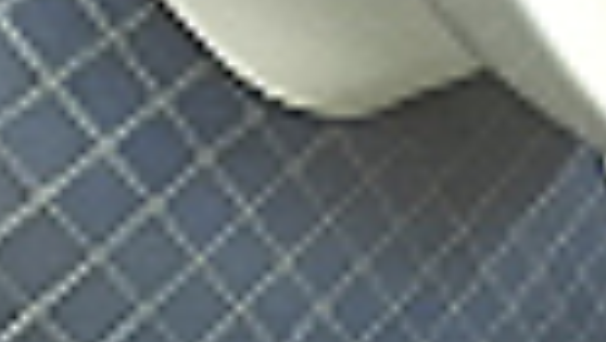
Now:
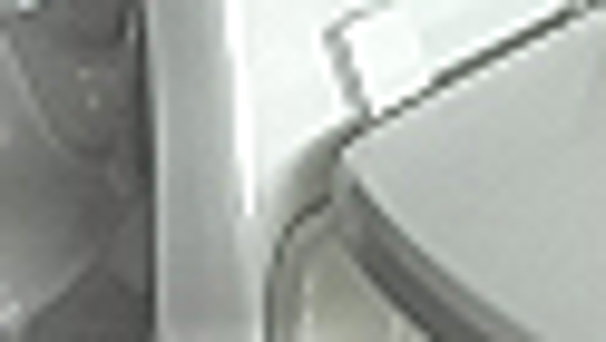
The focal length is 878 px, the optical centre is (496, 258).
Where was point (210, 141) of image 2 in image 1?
out of view
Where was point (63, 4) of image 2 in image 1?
out of view
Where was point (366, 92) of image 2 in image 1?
out of view
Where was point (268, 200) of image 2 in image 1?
out of view
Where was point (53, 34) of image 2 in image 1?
out of view
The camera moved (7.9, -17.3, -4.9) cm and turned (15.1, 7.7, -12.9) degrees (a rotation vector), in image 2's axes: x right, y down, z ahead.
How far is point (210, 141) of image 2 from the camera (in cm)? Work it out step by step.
In image 1: out of view, so can't triangulate
Depth by eye ≈ 31.1 cm
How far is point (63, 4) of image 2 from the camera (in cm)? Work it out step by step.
In image 1: out of view, so can't triangulate
Depth by eye ≈ 60.0 cm
